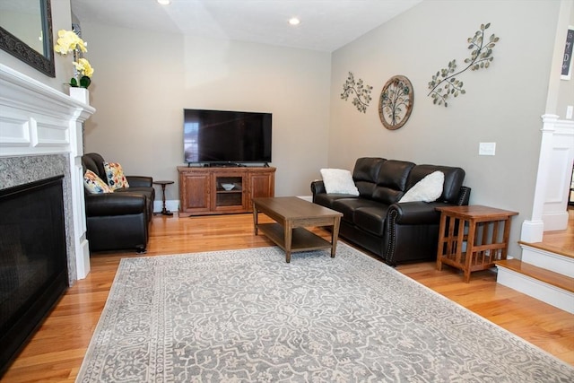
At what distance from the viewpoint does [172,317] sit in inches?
81.7

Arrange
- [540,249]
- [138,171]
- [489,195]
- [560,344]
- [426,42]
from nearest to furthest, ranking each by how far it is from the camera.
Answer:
[560,344], [540,249], [489,195], [426,42], [138,171]

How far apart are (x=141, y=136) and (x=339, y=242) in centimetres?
352

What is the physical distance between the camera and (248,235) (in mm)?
4023

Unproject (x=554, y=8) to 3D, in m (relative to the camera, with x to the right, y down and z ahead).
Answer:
(2.11, -1.44, 2.55)

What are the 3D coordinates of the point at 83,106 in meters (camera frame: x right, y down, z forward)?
(-1.58, -0.66, 2.52)

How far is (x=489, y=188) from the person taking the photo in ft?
10.2

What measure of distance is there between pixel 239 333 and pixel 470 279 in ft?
6.83

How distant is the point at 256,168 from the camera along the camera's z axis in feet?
17.4

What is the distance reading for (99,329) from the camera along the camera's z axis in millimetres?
1921

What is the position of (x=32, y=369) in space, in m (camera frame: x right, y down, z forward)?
(-1.25, 0.87, 1.58)

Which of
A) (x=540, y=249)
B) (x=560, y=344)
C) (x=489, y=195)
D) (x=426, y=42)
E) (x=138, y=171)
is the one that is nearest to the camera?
(x=560, y=344)

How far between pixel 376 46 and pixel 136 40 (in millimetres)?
3595

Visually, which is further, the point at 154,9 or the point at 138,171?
the point at 138,171

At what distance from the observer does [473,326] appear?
6.64 ft

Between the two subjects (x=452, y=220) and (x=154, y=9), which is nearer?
(x=452, y=220)

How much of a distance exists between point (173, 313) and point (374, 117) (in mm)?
3879

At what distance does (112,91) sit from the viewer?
193 inches

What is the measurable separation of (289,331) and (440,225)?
1.78 m

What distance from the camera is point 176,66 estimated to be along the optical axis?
5145 mm

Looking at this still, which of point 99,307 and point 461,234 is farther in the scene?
point 461,234

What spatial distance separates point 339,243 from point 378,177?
1.07 metres

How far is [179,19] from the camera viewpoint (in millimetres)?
4496
